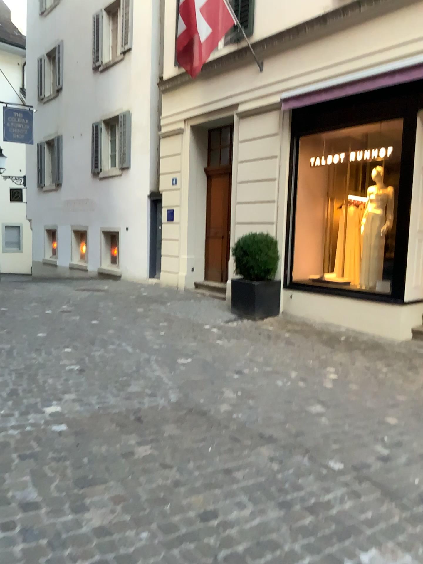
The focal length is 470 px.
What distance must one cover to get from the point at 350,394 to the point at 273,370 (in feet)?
2.56

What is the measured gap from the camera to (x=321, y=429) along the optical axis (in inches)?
131

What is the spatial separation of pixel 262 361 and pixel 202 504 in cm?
270

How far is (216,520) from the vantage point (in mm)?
2129

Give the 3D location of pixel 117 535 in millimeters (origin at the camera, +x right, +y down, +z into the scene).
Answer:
(-390, 1079, 1953)

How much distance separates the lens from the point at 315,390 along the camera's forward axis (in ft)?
13.7

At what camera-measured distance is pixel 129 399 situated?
3.53m

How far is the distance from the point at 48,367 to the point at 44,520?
6.99 ft

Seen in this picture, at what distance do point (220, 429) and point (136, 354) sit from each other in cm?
182

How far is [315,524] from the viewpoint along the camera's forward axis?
217cm

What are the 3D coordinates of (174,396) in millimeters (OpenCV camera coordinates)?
(-286, 946, 3678)

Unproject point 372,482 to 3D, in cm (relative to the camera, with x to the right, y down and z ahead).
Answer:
(90, 116, 263)

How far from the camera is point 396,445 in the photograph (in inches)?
125

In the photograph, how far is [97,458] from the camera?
2.57 metres

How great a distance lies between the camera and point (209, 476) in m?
2.51

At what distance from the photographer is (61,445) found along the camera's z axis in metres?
2.68
